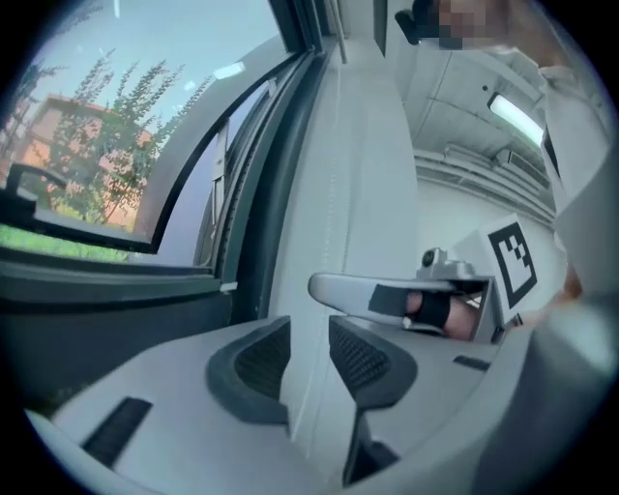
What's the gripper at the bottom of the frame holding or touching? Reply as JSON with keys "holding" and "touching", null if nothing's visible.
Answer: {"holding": null, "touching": null}
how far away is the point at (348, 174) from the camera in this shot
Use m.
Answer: 0.243
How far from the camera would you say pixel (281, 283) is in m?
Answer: 0.241
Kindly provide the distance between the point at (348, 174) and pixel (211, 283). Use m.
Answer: 0.274
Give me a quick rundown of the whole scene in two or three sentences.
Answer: Fisheye view of an indoor space beside a dark-framed window, with greenery and an orange-toned building visible outside. On the right there's a person with a blurred face, plus a second gripper-like device with a small camera and a black-and-white square marker. A lit ceiling light and pipes show at the upper right.
